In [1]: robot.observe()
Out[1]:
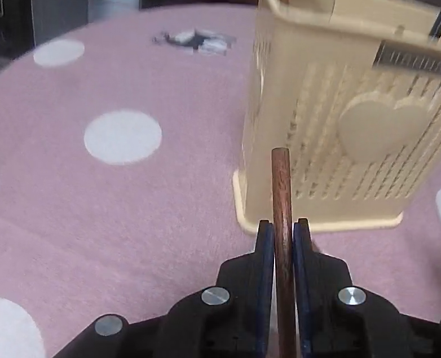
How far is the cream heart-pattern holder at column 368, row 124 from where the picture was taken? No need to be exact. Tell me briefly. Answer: That's 7 in.
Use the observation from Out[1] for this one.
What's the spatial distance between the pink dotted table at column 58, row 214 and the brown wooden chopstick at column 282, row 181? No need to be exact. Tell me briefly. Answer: About 7 in.
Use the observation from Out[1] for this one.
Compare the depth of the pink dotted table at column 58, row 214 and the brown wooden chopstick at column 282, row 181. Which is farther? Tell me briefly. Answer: That would be the pink dotted table.
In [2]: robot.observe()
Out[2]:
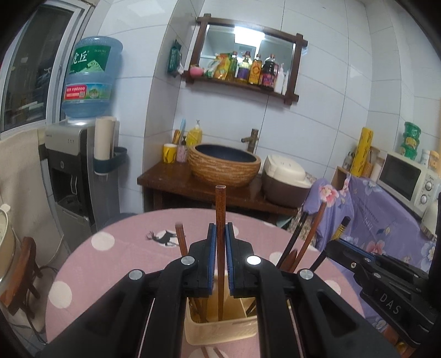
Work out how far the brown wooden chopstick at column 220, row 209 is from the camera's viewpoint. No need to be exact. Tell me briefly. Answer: 5 in.
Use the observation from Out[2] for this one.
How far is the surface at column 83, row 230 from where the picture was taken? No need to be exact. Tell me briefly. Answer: Maybe 24 in.
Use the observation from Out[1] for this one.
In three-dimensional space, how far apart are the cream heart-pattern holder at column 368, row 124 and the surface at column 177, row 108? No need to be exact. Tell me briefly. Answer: That's roughly 8 in.
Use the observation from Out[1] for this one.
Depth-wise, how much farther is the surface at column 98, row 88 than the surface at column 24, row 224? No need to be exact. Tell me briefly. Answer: It's 5 in farther away.
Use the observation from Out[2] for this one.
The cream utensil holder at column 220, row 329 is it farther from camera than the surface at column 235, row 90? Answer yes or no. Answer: No.
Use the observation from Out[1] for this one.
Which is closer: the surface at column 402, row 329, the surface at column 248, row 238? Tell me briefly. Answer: Pretty sure it's the surface at column 402, row 329.
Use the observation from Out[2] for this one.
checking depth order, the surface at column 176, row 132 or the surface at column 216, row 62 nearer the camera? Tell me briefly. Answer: That would be the surface at column 216, row 62.
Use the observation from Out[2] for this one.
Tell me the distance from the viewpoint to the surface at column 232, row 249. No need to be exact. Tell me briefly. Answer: I'd say 3 in.
